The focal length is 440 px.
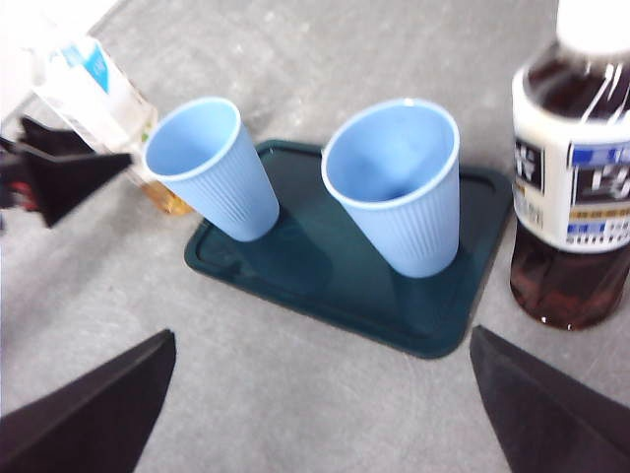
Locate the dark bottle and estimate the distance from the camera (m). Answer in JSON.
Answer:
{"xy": [571, 187], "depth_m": 0.172}

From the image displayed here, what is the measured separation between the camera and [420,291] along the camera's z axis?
1.072ft

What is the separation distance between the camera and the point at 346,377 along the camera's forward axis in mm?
315

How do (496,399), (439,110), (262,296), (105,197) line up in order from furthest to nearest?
(105,197) → (262,296) → (439,110) → (496,399)

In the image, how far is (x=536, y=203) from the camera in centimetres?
19.5

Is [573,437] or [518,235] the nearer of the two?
[573,437]

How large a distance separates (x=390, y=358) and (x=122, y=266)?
30.0cm

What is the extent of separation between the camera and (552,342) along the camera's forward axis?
282mm

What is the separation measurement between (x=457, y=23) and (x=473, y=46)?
0.05 m

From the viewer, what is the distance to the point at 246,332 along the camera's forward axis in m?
0.36

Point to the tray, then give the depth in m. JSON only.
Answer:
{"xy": [295, 266], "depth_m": 0.380}

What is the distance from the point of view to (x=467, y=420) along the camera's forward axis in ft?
0.90

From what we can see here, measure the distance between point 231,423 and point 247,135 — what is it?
21.8cm

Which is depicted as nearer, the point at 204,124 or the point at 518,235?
the point at 518,235

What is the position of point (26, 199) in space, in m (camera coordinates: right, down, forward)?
(-0.242, -0.029, 0.364)

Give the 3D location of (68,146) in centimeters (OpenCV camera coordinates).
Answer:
(-23.3, -8.2, 40.9)

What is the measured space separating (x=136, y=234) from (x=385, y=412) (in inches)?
12.98

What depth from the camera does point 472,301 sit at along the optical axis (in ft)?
1.00

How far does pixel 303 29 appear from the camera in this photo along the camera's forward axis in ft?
1.93
